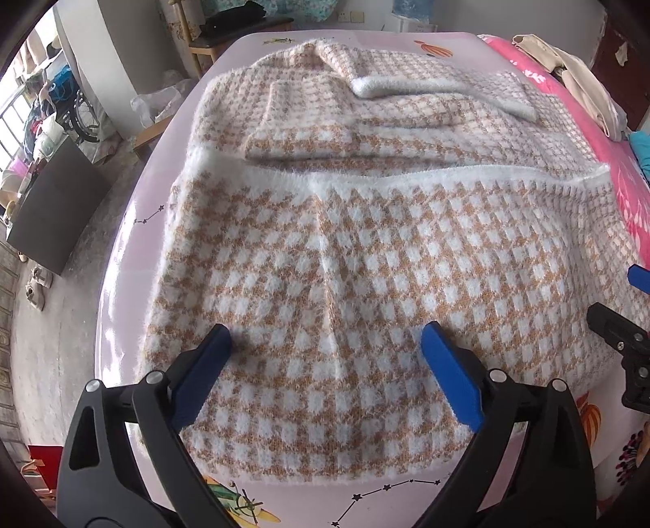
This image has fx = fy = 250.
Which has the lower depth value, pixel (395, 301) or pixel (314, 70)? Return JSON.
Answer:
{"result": "pixel (395, 301)"}
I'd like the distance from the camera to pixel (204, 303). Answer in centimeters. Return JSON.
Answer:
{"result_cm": 12.0}
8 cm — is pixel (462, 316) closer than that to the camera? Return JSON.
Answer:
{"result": false}
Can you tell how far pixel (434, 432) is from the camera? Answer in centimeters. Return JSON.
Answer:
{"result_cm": 8.2}
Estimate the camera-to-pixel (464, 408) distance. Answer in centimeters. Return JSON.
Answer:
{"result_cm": 6.4}
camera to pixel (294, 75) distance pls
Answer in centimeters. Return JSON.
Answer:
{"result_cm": 20.5}
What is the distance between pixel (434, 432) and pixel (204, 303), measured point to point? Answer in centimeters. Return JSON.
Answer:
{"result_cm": 13.0}
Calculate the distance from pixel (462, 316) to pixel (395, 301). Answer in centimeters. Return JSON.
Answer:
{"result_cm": 3.4}
